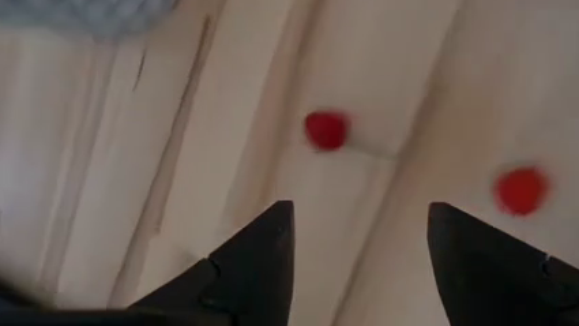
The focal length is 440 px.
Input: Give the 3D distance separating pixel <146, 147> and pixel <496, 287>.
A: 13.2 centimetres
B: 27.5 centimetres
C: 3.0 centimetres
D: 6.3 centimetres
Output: B
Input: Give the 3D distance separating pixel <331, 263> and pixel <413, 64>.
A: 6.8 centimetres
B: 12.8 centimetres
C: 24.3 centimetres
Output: B
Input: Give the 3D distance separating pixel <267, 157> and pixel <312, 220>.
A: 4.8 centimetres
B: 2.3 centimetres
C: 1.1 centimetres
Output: A
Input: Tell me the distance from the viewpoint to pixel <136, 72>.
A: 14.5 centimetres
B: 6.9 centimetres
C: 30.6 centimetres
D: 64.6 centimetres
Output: C
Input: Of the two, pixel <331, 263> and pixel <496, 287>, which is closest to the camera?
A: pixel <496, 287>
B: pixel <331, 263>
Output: A
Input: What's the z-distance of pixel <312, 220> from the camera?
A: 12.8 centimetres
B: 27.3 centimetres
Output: B
